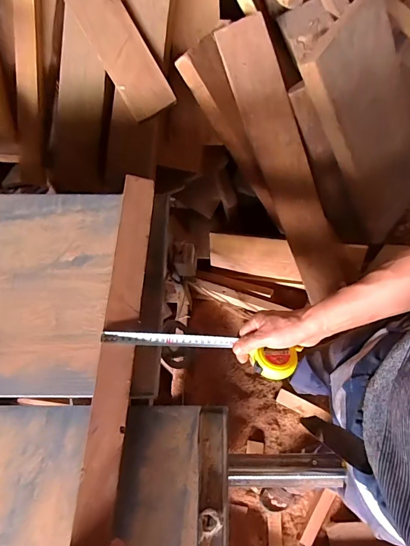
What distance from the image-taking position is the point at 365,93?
1.15 m

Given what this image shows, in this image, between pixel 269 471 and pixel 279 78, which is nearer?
pixel 269 471

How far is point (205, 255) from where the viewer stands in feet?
4.86

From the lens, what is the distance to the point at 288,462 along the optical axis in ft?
1.97

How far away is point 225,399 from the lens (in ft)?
4.16

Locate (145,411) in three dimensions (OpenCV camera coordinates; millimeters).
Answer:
(-98, 234, 586)

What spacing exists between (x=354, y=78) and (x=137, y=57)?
61.1 cm

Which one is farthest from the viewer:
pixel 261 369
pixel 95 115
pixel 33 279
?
pixel 95 115

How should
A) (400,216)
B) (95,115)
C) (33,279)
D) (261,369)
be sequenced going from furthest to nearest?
1. (400,216)
2. (95,115)
3. (33,279)
4. (261,369)

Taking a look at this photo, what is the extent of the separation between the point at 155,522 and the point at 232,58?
1.11 meters

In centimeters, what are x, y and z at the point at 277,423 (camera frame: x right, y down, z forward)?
(25.4, 52.9, 118.5)

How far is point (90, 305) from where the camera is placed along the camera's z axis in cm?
67.7

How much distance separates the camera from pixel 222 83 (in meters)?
1.08

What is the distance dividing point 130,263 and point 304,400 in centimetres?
89.3

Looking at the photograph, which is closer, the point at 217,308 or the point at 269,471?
the point at 269,471

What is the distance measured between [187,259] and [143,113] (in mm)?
424

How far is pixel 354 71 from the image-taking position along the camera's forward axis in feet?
3.49

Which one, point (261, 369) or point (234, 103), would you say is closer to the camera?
point (261, 369)

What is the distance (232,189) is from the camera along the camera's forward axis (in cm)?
144.7

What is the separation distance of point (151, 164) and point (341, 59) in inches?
23.29

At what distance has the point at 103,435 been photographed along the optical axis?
483mm

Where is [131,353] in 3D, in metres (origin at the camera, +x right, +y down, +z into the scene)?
(-0.106, 0.123, 0.531)

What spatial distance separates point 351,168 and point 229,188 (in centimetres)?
45.3
